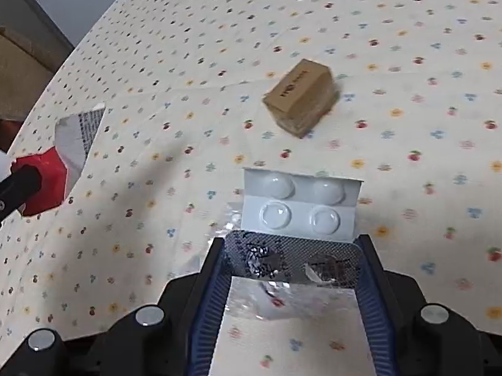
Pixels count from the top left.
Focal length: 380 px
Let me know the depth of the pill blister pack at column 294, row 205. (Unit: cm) 12.4 cm
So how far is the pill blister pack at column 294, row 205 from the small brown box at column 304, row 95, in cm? 13.9 cm
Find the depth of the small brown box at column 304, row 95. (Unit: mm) 251 mm
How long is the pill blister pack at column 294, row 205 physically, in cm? 3.9 cm
